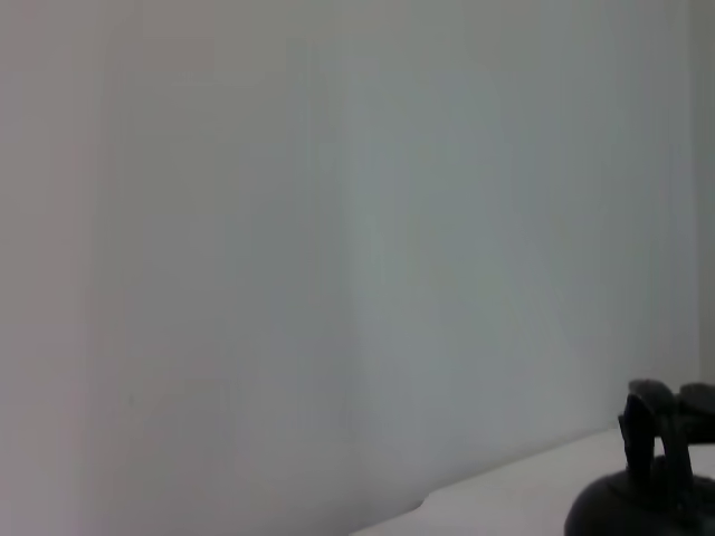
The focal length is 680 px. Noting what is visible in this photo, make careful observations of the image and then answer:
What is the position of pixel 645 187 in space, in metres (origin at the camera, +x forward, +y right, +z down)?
(1.017, 0.437, -0.125)

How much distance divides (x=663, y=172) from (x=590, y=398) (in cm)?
37.8

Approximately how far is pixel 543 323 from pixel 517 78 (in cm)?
30.5

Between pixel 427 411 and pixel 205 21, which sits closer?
pixel 205 21

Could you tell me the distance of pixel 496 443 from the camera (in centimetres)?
80.6

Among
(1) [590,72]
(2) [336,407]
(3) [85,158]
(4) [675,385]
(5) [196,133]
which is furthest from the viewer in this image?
(4) [675,385]

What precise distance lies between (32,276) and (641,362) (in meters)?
0.840

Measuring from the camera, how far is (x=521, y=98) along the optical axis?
841 millimetres

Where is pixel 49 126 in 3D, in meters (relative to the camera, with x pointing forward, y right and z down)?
(0.500, -0.218, -0.105)

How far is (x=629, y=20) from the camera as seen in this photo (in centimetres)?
99.4

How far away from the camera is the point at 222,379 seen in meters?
0.583

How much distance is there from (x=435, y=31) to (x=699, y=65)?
59.4 centimetres

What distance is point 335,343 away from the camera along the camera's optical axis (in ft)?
2.163

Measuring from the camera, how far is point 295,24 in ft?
2.081

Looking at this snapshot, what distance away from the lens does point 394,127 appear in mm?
710

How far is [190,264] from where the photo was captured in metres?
0.566

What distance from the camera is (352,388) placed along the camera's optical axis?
673mm

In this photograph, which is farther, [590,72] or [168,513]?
[590,72]

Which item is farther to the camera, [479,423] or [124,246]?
[479,423]

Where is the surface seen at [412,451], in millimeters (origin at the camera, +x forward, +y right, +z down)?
(722, 67, 191)

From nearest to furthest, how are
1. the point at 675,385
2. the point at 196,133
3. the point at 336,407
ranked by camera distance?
the point at 196,133
the point at 336,407
the point at 675,385

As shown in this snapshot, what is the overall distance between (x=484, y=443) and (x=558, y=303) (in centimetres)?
21.5

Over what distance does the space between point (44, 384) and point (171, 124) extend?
8.82 inches
